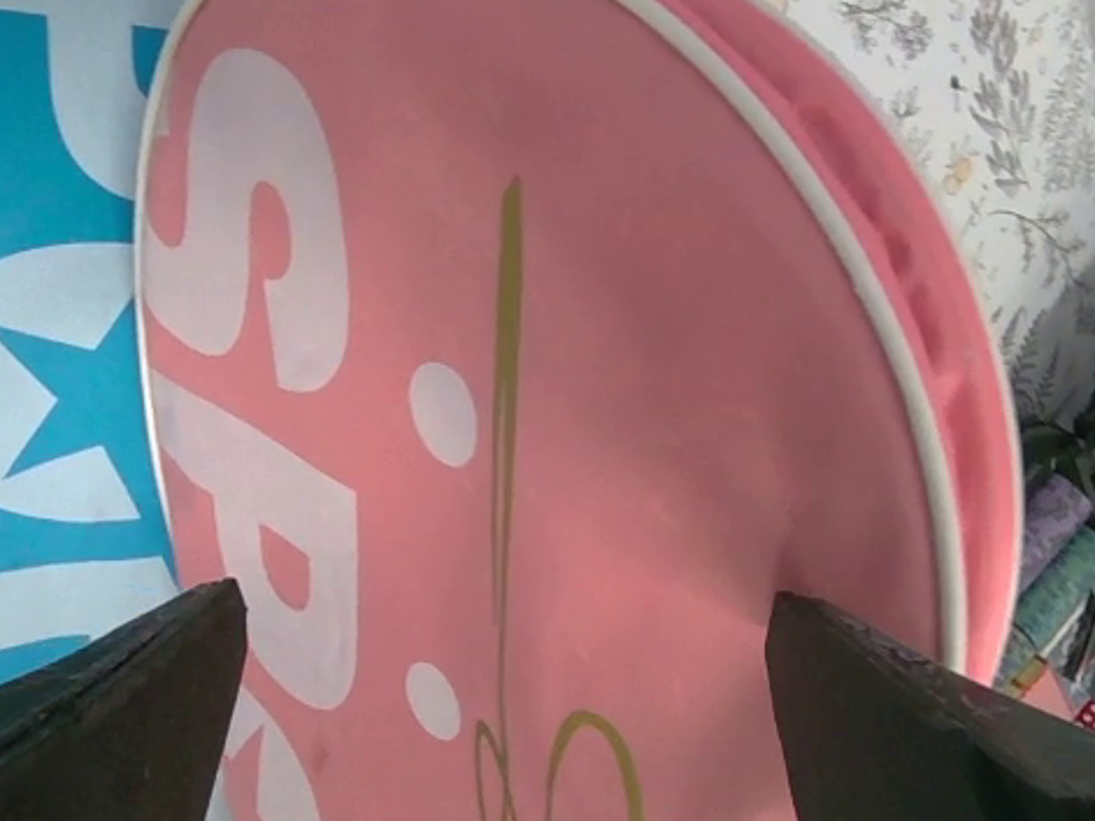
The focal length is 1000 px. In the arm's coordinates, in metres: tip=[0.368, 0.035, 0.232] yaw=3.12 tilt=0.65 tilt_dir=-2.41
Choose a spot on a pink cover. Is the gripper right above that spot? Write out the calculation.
Pink cover: pixel (575, 503)
Going straight down, the gripper lands at: (298, 409)
Error right in the picture ≈ 0.023 m
Error up in the picture ≈ 0.006 m (measured parallel to the ground, though from here the point appears below the landing spot)
Picture right, in the arm's axes = (cos(yaw), sin(yaw)) = (cos(3.12), sin(3.12)) = (-1.000, 0.022)
Picture up, in the arm's axes = (-sin(yaw), cos(yaw)) = (-0.022, -1.000)
Move = error right · picture right + error up · picture up = 0.023 · (-1.000, 0.022) + 0.006 · (-0.022, -1.000) = (-0.023, -0.005) m
Goal = tip + move = (0.368, 0.035) + (-0.023, -0.005) = (0.345, 0.030) m
Distance to move = √((-0.023)² + (-0.005)²) = 0.024 m
Lined up (within 0.02 m)? 0.024 ≥ 0.02, so no
